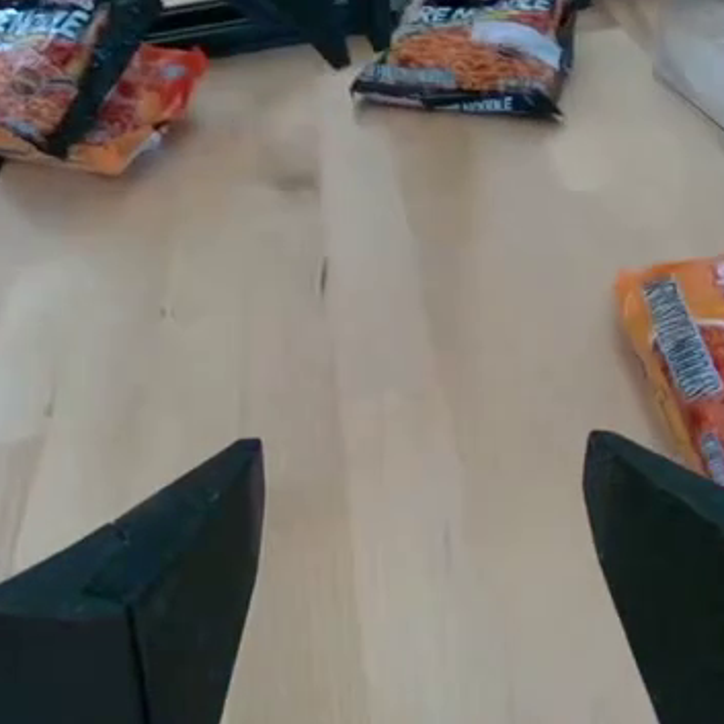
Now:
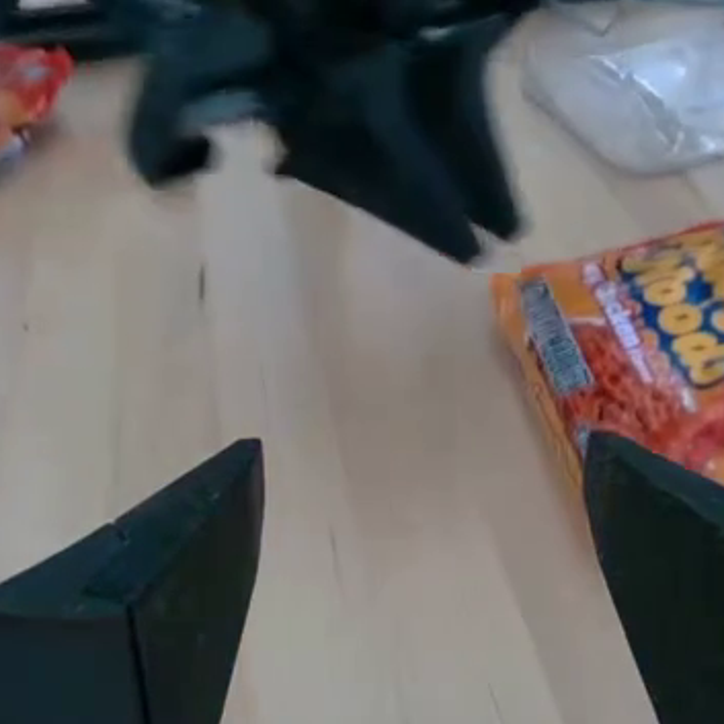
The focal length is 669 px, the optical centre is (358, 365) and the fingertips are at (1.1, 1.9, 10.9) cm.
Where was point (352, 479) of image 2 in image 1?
[465, 475]
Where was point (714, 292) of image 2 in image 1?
out of view
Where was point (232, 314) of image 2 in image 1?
[352, 307]
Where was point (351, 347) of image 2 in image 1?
[469, 343]
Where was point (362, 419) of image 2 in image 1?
[476, 416]
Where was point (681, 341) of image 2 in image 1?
out of view
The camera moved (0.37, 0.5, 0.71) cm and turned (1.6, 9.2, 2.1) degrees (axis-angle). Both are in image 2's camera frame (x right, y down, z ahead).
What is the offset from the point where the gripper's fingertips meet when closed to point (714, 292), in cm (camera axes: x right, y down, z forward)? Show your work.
Same point in image 1: out of view, so can't triangulate
Depth ~ 24.3 cm
Right of the camera ~ 13.1 cm
Down from the camera ~ -2.7 cm
Offset = (right, down, depth) - fingertips = (13.1, -2.7, 24.3) - (1.1, 1.9, 10.9) = (12.0, -4.6, 13.4) cm
Would closing now pinch that exact spot? no
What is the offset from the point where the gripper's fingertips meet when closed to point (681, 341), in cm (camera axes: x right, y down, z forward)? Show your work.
Same point in image 1: out of view, so can't triangulate
Depth ~ 23.8 cm
Right of the camera = (x - centre x) * depth / focal length = (681 - 358) * 23.8 / 669 = 11.5 cm
Down from the camera = (y - centre y) * depth / focal length = (341 - 365) * 23.8 / 669 = -0.9 cm
Offset = (right, down, depth) - fingertips = (11.5, -0.9, 23.8) - (1.1, 1.9, 10.9) = (10.4, -2.8, 12.9) cm
Would closing now pinch that exact spot? no
